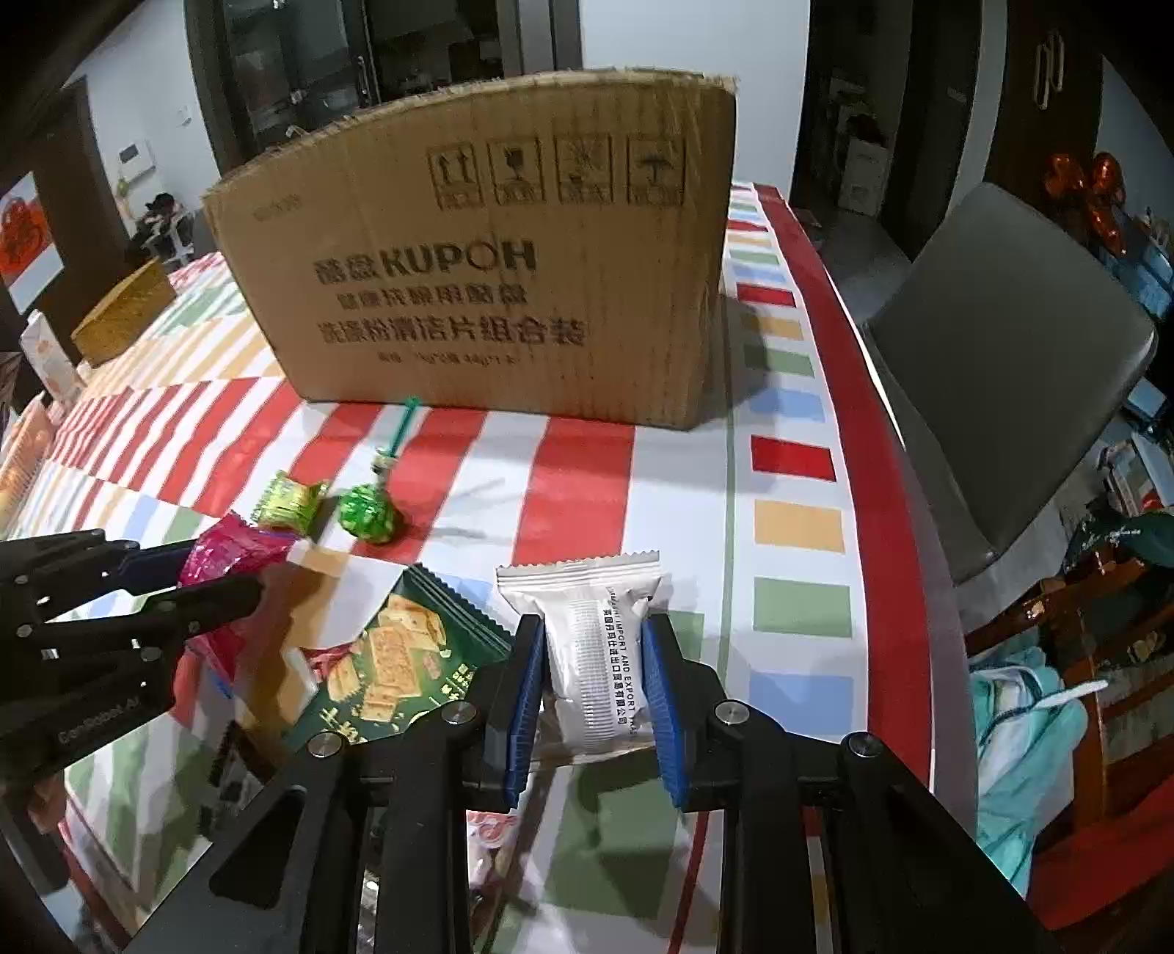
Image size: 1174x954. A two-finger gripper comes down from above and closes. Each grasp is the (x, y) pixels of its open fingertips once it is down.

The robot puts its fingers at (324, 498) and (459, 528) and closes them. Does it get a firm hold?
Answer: Yes

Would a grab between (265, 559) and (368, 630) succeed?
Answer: No

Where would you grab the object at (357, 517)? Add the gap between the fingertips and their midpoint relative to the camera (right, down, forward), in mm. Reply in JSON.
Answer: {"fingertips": [[368, 469], [410, 556]], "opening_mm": 56, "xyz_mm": [-88, 1, 178]}

